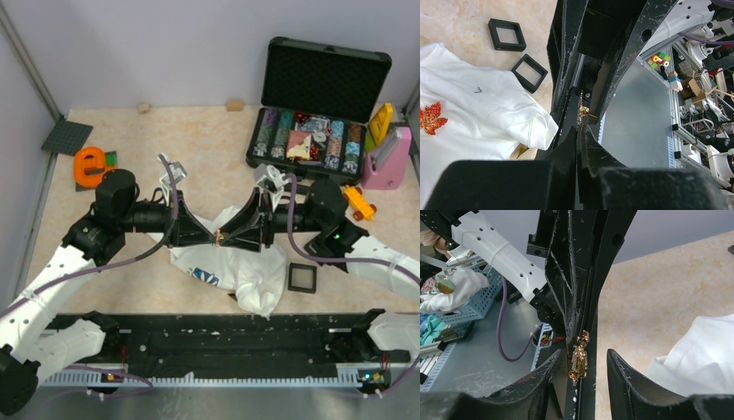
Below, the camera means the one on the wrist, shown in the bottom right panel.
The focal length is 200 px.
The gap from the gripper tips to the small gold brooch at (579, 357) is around 0.010 m.
